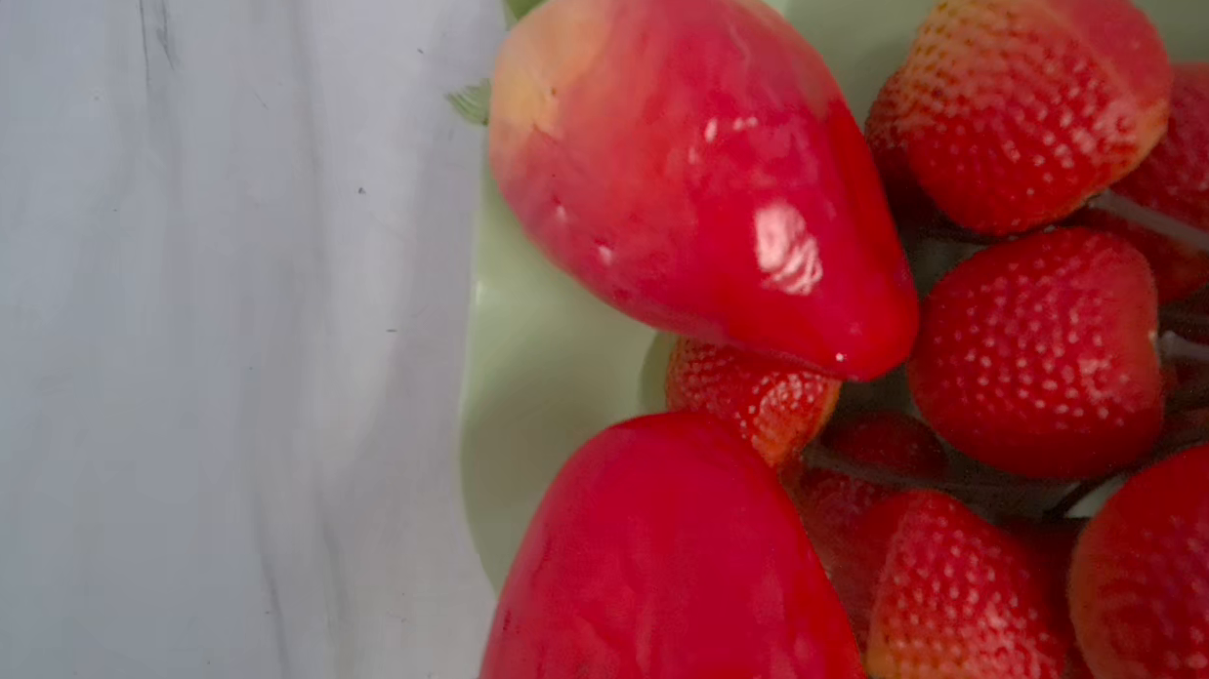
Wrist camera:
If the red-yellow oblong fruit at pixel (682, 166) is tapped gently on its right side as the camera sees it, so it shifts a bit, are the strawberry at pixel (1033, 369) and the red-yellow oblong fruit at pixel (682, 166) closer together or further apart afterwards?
further apart
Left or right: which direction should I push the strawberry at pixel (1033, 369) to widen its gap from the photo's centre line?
right
